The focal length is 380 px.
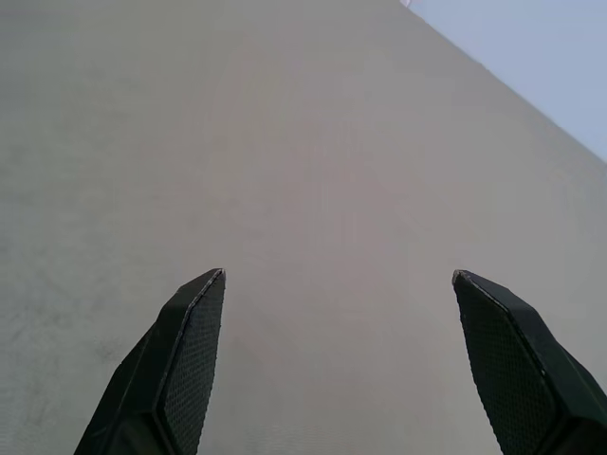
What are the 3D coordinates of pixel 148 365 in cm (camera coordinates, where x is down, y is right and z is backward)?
(2.5, -2.7, -6.8)

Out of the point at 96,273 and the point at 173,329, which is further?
the point at 96,273

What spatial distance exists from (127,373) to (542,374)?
0.242ft

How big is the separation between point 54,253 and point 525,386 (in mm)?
187

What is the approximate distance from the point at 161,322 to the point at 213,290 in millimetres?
20

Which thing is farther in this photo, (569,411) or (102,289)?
(102,289)

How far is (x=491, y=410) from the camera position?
81mm

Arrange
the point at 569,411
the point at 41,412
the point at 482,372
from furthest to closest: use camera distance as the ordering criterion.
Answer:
1. the point at 41,412
2. the point at 482,372
3. the point at 569,411

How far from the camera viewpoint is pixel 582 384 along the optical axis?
0.064 m

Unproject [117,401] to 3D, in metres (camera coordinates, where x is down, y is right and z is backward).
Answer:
(0.029, -0.031, -0.062)

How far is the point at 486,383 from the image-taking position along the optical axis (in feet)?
0.279

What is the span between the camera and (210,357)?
90 millimetres

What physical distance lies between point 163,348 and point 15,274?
0.132 meters

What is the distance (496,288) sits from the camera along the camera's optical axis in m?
0.089

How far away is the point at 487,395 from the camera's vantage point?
84 millimetres

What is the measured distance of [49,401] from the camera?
13.7 centimetres

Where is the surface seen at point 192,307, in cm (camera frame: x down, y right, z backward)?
(1.7, -2.3, -8.0)

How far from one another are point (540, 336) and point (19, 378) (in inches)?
6.65

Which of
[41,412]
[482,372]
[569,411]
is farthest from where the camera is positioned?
[41,412]

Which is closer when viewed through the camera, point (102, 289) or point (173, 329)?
point (173, 329)

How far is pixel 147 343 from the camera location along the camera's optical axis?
0.235ft

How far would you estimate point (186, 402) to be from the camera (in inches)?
2.87

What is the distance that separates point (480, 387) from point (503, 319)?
2.1 centimetres
